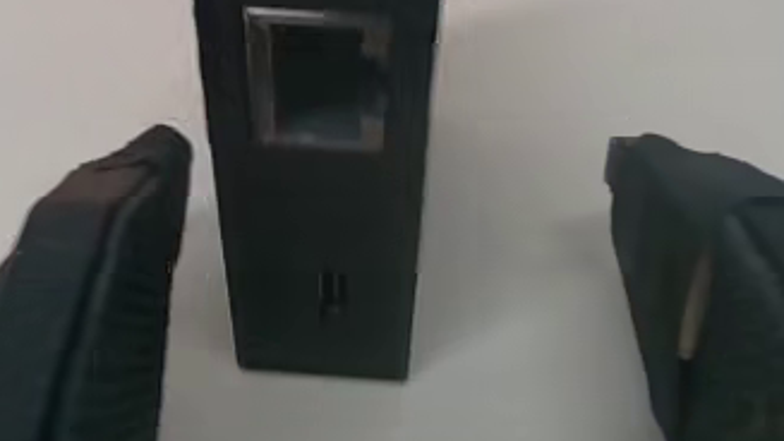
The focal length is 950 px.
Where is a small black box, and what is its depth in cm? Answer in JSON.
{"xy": [324, 22], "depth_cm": 7.8}
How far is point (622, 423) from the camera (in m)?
0.10
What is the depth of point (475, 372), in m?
0.10
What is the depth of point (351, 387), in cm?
10.3
